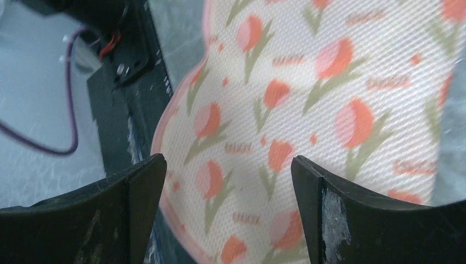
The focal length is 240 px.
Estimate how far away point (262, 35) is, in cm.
18.3
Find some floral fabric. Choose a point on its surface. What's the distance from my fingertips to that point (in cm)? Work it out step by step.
Where the fingertips would meet: pixel (228, 160), depth ≈ 14.9 cm
Floral fabric: pixel (308, 82), depth ≈ 16.5 cm
Ahead = object depth - fingertip depth = 16.5 - 14.9 = 1.6 cm
Right of the fingertips ≈ 5.5 cm
Down from the fingertips ≈ -5.2 cm
Total distance = √(ahead² + right² + down²) = √(1.6² + 5.5² + (-5.2)²) = 7.7 cm
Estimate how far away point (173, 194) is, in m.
0.19
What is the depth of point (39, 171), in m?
0.34
